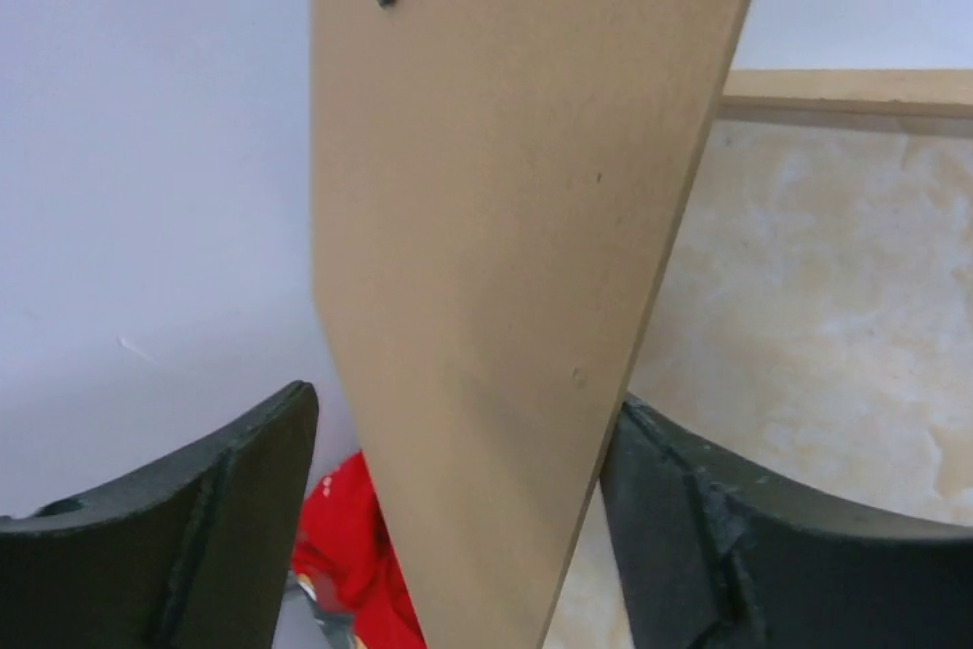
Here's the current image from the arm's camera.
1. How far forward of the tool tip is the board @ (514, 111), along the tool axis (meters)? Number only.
0.061
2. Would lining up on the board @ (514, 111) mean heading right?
Yes
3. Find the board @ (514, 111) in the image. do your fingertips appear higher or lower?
Lower
